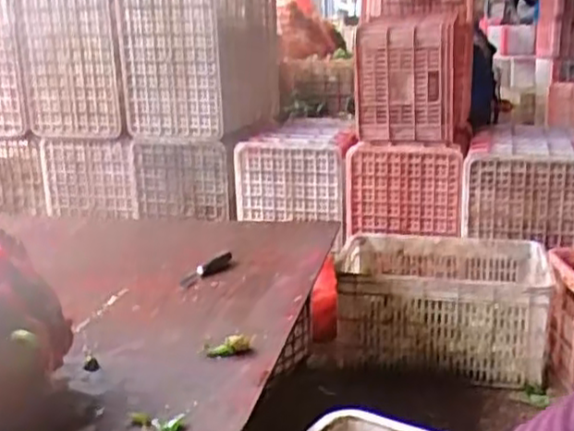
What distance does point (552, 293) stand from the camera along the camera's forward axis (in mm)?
1534

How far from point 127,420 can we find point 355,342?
0.774m

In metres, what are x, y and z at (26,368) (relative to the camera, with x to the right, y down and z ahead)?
(-0.330, 0.194, 0.901)

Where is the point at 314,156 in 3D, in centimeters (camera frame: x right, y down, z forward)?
(7.6, -16.1, 192.2)

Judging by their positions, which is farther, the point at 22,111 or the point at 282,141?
the point at 22,111

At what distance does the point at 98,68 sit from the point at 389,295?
1207 mm

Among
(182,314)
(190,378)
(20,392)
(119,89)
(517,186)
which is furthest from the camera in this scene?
(119,89)

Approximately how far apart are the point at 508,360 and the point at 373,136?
2.159 ft

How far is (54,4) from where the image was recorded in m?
2.338

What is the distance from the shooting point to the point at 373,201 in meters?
1.888

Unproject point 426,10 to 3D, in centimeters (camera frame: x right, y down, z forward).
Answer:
(38.4, -56.3, 191.9)

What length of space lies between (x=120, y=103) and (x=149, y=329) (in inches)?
45.26

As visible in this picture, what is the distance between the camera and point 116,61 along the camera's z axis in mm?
2188

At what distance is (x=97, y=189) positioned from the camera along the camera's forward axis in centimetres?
231.8

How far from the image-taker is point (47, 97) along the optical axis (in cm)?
229.2

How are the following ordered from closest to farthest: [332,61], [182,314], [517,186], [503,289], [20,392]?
1. [20,392]
2. [182,314]
3. [503,289]
4. [517,186]
5. [332,61]

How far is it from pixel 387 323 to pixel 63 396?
0.845 m

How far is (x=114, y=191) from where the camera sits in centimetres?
229.3

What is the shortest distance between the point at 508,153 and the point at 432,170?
198 mm

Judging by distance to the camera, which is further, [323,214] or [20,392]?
[323,214]

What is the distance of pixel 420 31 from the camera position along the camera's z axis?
6.065 feet

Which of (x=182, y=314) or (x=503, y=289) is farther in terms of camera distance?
(x=503, y=289)

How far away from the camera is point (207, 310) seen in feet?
4.134
